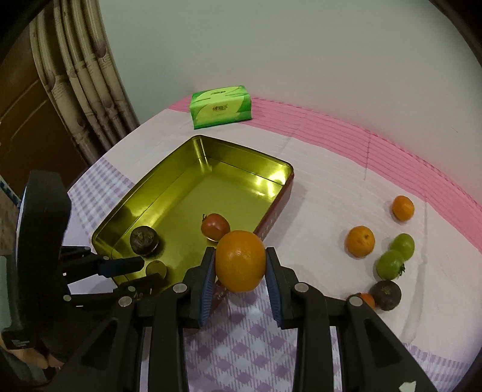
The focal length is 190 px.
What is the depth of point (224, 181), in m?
0.276
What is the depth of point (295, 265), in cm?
19.4
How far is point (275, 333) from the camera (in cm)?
15.2
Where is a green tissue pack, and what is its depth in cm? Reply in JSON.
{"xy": [221, 110], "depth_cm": 35.7}
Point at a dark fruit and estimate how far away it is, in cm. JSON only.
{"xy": [386, 295], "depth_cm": 13.4}
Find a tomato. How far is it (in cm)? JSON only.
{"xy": [214, 227], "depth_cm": 20.5}
